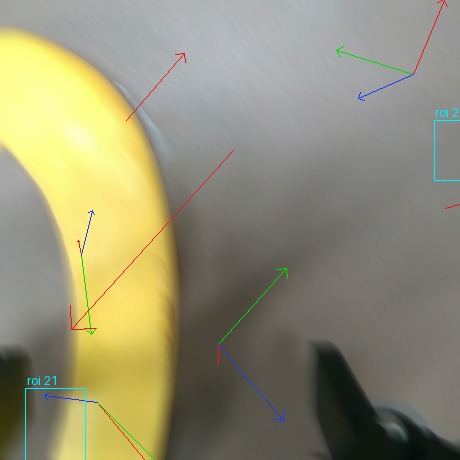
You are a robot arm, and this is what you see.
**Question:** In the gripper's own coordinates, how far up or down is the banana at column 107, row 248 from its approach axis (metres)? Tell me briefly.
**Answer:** Estimate: 0.044 m up.

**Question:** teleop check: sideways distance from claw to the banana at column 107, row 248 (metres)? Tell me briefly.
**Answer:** Something like 0.017 m to the left.

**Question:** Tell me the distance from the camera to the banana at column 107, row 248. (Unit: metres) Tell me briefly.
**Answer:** 0.136 m, roughly.

